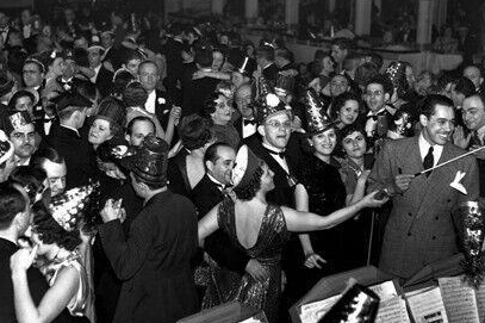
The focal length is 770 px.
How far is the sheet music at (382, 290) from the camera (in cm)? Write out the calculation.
Opposite edges: (375, 293), (397, 285)
Actual size ≈ 12.3 cm
Apparent size = sqrt((397 - 375)^2 + (293 - 285)^2) = 23 px
Distance = focal length * actual size / apparent size = 770 * 12.3 / 23 = 411.8 cm
